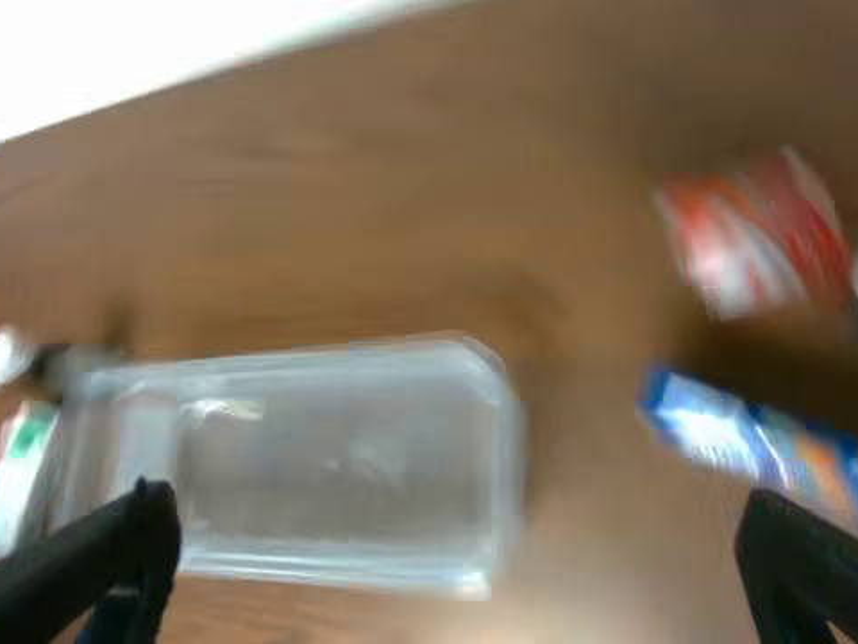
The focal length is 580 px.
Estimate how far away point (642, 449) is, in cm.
37.0
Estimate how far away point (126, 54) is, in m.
0.568
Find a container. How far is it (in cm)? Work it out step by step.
Position in the image: (333, 453)
Opposite edges: (282, 581), (300, 351)
Span in pixels = sqrt((300 - 282)**2 + (581 - 351)**2) = 231 px
True span ~ 17.5 cm
Depth = focal length * true span / span in pixels = 580 * 17.5 / 231 = 43.9 cm
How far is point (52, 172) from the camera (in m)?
0.641
